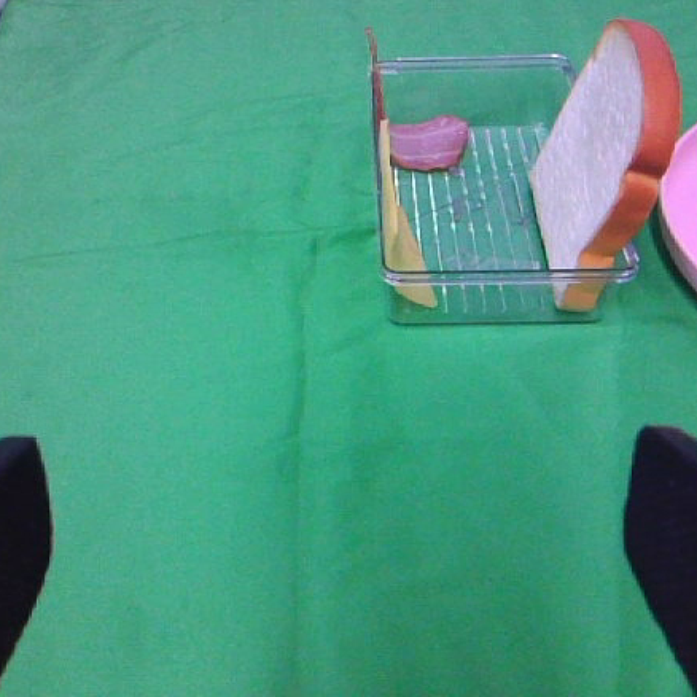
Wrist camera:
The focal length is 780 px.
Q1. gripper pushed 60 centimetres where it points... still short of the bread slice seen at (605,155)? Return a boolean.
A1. False

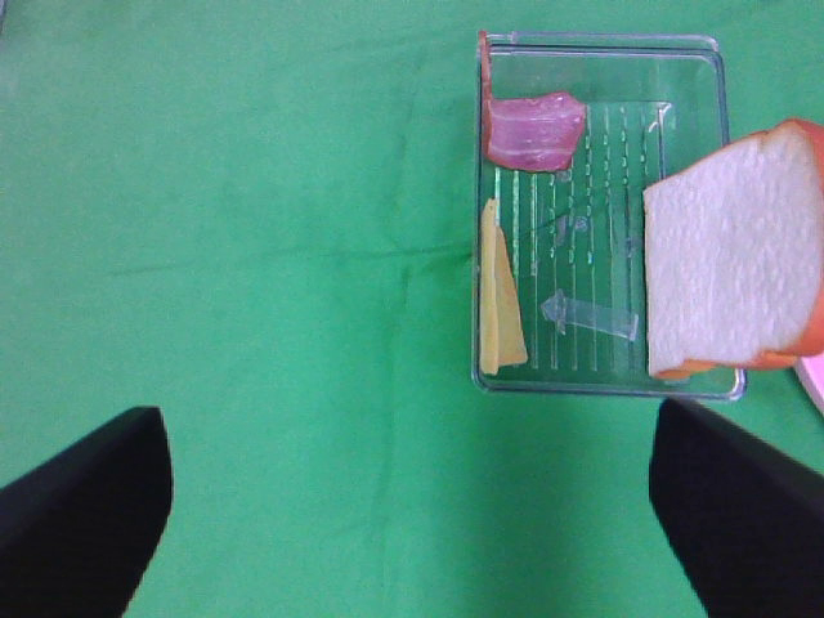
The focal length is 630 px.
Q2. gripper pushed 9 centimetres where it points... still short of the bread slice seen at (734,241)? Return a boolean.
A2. True

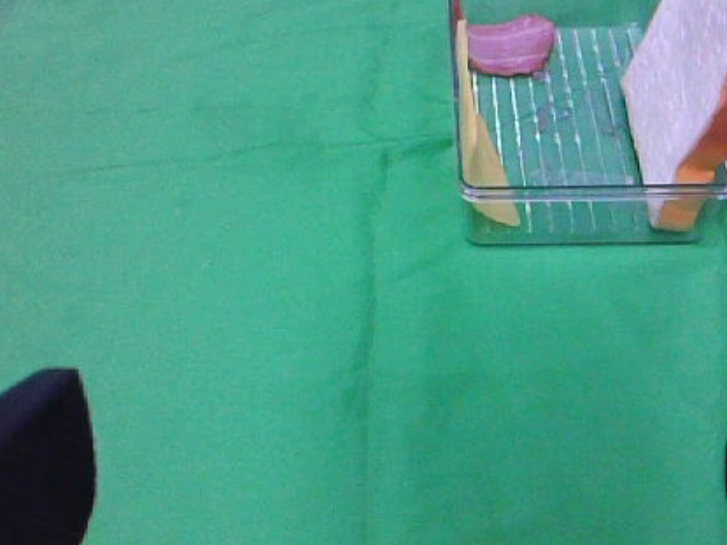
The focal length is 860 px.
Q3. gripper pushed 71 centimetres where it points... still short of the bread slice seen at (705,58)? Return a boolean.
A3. False

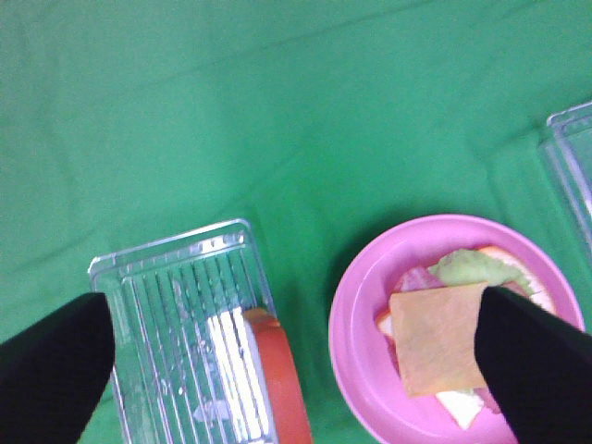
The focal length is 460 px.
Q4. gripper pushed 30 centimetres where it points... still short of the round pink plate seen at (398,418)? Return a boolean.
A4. False

